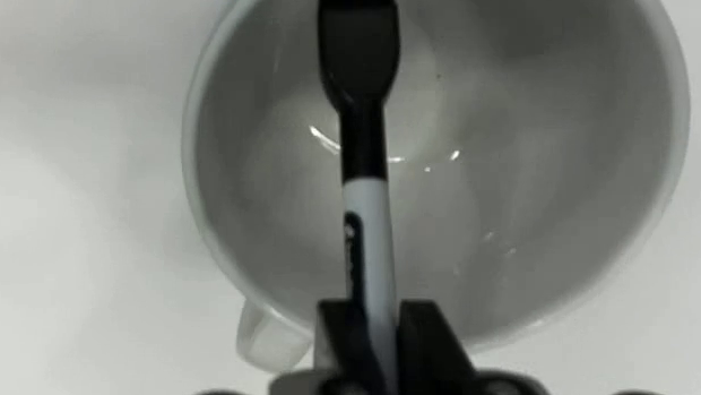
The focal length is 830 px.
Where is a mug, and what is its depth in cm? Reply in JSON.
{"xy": [537, 108], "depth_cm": 25.9}
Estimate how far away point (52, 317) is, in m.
0.342
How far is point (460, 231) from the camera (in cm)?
26.9
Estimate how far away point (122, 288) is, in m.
0.333
